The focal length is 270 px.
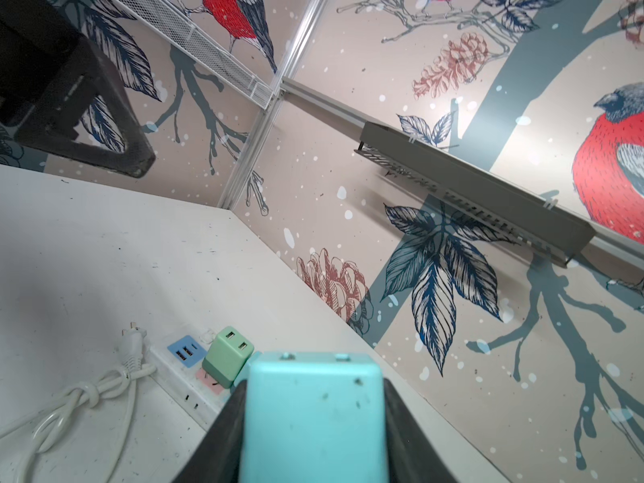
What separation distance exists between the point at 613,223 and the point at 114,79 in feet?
2.331

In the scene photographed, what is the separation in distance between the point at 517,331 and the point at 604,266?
0.175m

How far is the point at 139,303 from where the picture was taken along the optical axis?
365 mm

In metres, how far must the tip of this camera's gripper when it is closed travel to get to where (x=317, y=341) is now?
0.450

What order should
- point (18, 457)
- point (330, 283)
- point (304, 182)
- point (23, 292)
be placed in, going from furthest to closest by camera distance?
point (304, 182), point (330, 283), point (23, 292), point (18, 457)

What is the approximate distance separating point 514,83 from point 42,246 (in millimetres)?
865

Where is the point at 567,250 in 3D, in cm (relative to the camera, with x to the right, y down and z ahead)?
(34.1, 1.2, 38.7)

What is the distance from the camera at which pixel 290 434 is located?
7.3cm

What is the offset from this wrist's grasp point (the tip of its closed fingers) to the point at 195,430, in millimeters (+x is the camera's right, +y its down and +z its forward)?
(-125, 130, 177)

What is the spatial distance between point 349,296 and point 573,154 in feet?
1.728

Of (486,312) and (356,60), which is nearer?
(486,312)

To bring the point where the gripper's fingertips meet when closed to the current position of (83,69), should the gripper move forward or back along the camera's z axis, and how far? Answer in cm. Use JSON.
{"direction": "forward", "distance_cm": 5.3}

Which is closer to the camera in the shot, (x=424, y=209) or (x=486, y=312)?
(x=486, y=312)

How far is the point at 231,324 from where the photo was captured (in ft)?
1.419

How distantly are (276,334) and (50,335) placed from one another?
293mm

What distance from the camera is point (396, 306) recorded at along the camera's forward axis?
0.656 m

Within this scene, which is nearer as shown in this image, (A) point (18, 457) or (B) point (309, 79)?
(A) point (18, 457)

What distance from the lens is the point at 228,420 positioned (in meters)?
0.073

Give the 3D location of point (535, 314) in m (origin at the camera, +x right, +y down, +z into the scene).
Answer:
(0.405, 0.130, 0.529)

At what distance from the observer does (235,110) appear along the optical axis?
79.3cm

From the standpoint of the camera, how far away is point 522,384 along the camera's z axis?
53.1 cm

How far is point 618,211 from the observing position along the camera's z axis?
483mm

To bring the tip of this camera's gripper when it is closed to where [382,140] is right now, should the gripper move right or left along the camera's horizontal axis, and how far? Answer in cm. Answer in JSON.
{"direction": "right", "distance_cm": 11.9}

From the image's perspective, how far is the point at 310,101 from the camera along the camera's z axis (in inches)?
31.64

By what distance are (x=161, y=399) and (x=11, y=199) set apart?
1.266 feet

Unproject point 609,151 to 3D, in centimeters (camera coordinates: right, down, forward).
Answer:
(50.8, -15.0, 49.3)

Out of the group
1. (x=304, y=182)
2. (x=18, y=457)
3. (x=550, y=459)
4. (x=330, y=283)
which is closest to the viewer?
(x=18, y=457)
